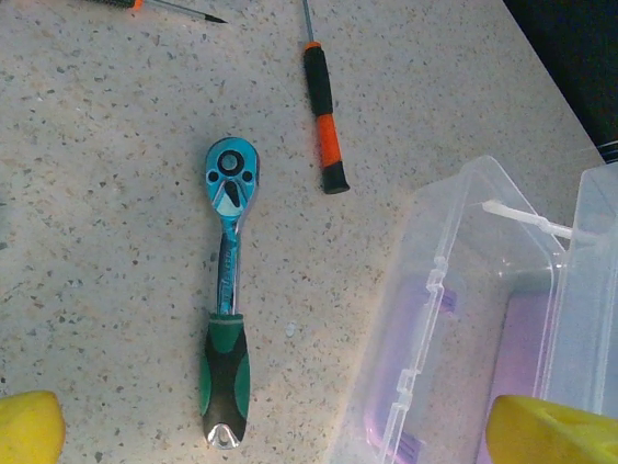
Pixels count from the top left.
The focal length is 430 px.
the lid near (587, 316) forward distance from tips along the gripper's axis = 10 centimeters
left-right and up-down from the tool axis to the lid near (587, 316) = 14 centimeters right, then 4 centimeters down
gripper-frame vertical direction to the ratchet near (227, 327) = down
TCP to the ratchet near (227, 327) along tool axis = 10 centimeters
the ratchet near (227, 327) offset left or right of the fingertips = 2 centimeters left
